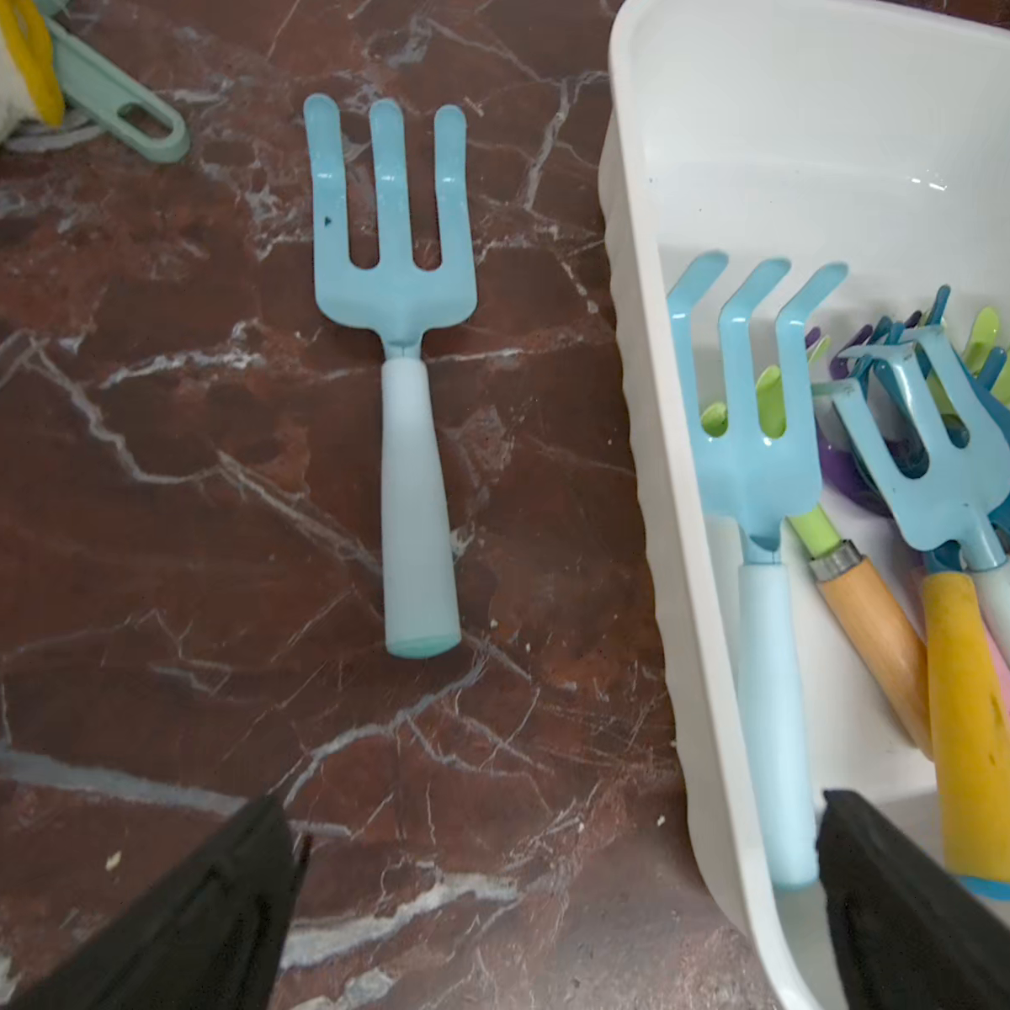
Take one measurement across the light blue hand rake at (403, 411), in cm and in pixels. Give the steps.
True size: about 20.5 cm
Edge pixels: (383, 100), (419, 657)
Apparent size = sqrt((419 - 383)^2 + (657 - 100)^2) = 558 px
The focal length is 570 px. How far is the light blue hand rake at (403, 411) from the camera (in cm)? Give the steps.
Distance from the camera = focal length * true size / apparent size = 570 * 20.5 / 558 = 20.9 cm
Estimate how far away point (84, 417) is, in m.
0.20
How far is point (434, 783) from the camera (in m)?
0.20
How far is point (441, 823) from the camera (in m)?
0.19
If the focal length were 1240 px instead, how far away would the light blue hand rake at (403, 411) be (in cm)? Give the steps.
Distance from the camera = focal length * true size / apparent size = 1240 * 20.5 / 558 = 45.6 cm
